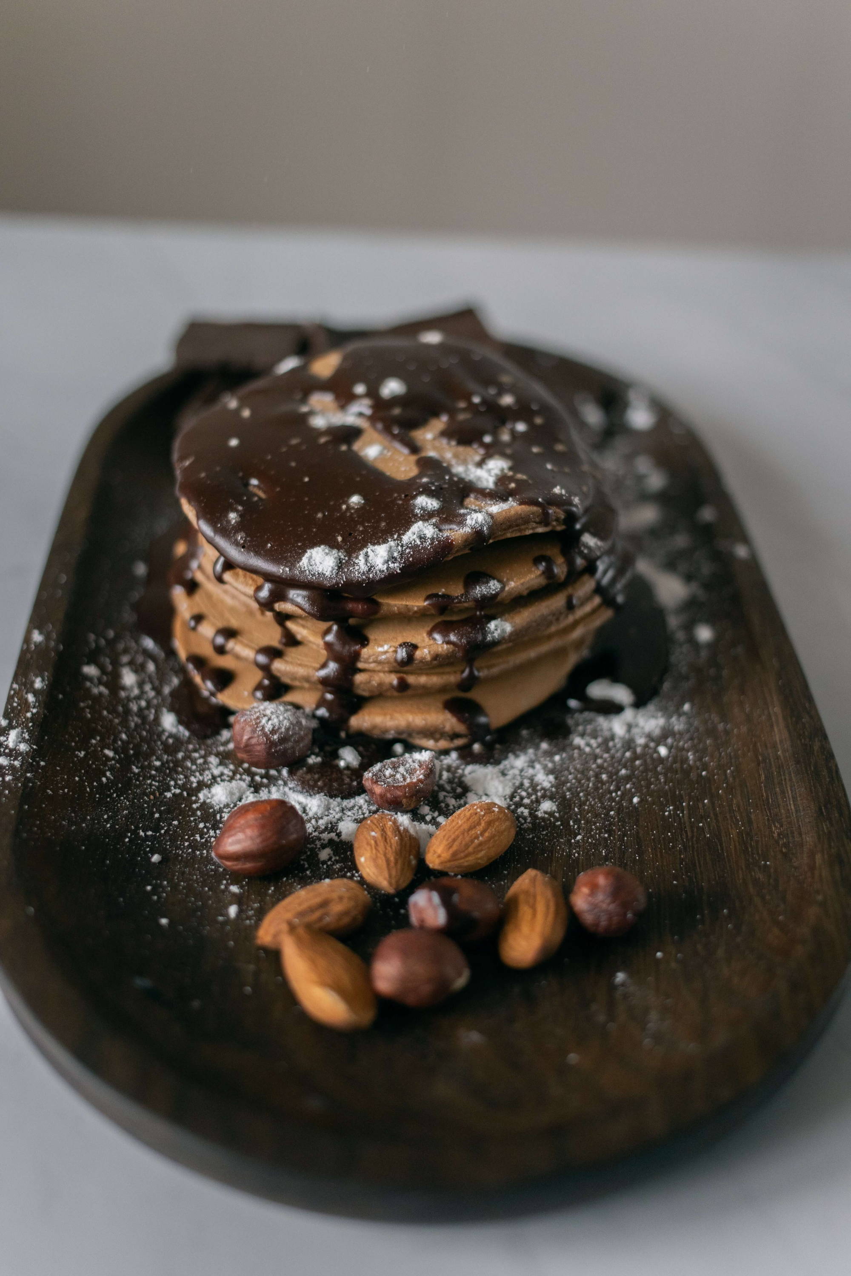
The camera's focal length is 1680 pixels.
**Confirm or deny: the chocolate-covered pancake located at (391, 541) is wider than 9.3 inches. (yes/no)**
no

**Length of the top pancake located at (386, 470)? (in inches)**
3.6

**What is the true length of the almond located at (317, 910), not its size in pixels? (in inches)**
0.9

